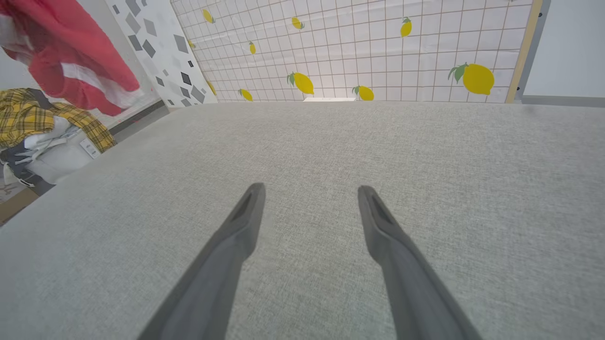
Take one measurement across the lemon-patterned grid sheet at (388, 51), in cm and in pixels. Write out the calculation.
Physical size: about 124.5 cm
Edge pixels: (193, 51), (519, 51)
Apparent size = 519 - 193 = 326 px
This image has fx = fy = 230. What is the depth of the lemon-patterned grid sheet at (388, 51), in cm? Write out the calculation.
Distance = focal length * physical size / apparent size = 230 * 124.5 / 326 = 87.8 cm
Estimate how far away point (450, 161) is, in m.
0.204
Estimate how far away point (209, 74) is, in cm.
118.9
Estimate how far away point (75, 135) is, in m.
1.165
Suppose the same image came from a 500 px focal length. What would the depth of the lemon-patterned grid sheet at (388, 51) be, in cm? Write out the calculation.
Distance = focal length * physical size / apparent size = 500 * 124.5 / 326 = 191.0 cm
